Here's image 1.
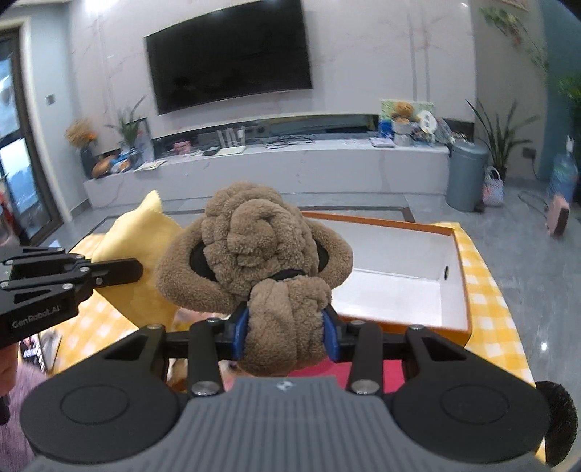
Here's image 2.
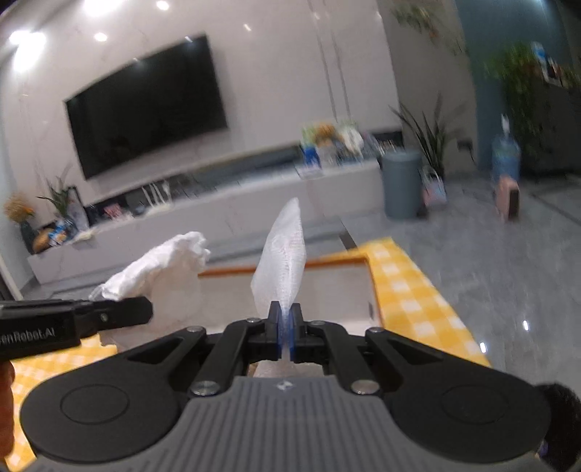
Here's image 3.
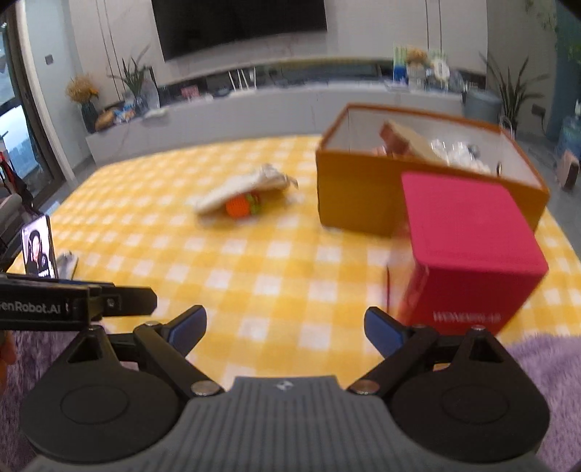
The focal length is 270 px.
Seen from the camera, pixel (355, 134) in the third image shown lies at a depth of 0.44 m.
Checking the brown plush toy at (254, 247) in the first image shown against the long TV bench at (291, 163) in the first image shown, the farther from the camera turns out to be the long TV bench.
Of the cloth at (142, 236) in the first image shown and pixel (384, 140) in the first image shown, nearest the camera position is the cloth at (142, 236) in the first image shown.
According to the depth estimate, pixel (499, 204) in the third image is 0.19 m from the camera.
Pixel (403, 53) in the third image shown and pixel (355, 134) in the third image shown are 1.49 m apart.
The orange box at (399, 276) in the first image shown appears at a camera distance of 0.44 m.
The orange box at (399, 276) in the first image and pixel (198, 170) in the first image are 1.68 m apart.
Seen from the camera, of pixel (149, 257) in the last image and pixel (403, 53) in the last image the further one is pixel (403, 53) in the last image.
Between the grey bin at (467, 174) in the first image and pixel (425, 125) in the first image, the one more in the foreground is the grey bin at (467, 174) in the first image.
